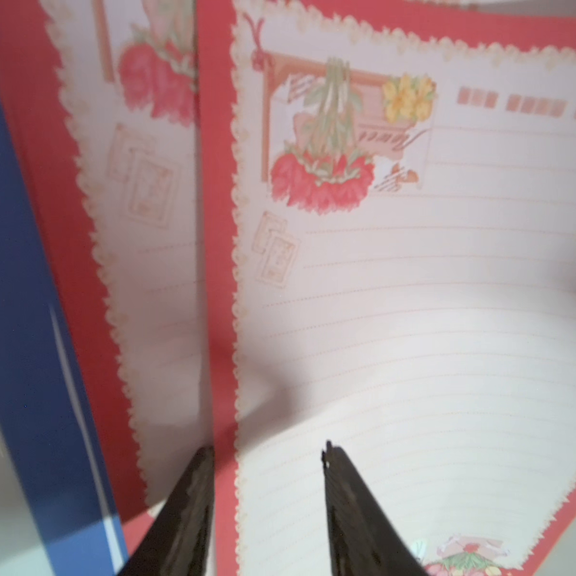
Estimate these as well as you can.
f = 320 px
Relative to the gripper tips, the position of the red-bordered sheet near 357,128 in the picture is higher.
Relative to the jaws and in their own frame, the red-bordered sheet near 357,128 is 2.2 centimeters right, 8.4 centimeters up and 2.4 centimeters forward.
